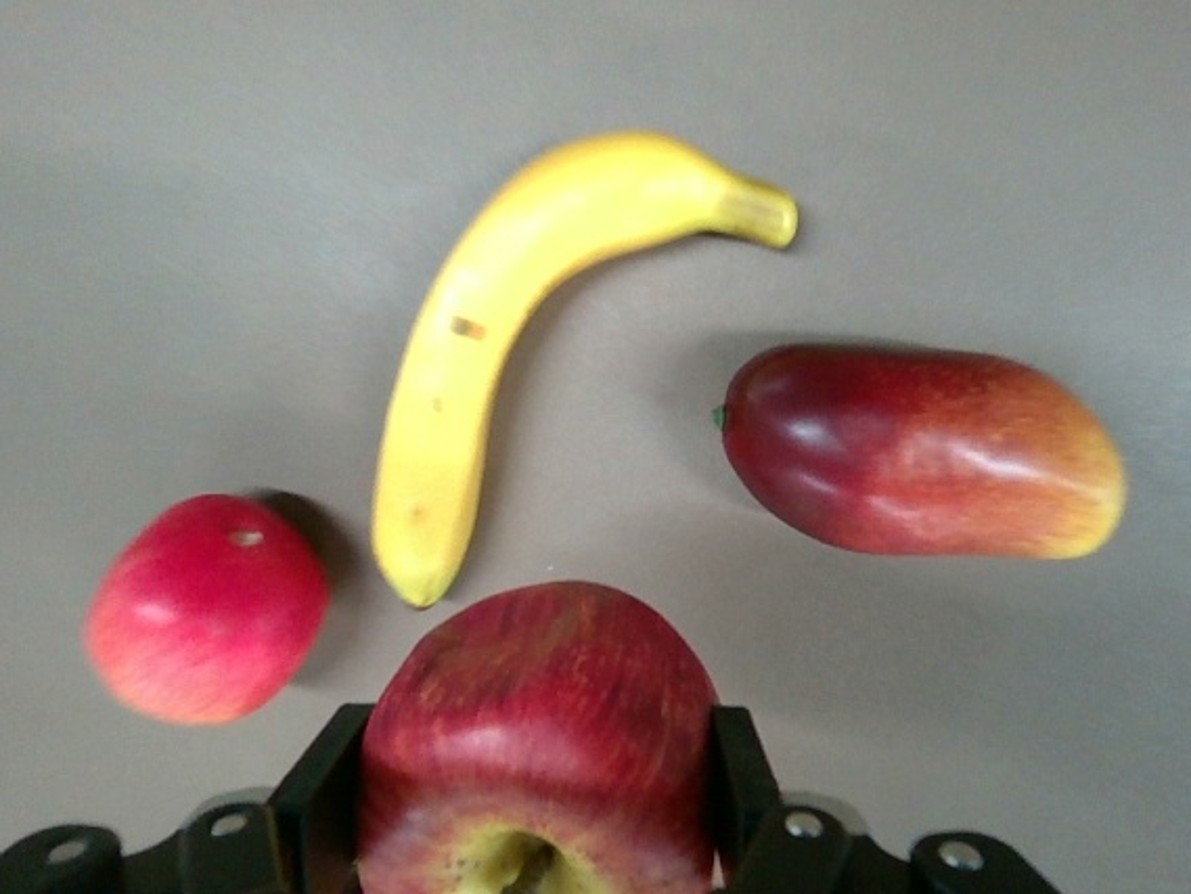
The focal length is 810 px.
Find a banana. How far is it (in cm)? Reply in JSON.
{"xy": [597, 199], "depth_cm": 25.0}
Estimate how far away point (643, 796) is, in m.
0.126
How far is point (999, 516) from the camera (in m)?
0.233
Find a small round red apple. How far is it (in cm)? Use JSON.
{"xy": [206, 614], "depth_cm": 26.3}
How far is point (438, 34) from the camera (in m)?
0.279
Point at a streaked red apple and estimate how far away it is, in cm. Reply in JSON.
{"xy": [532, 823], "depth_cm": 12.7}
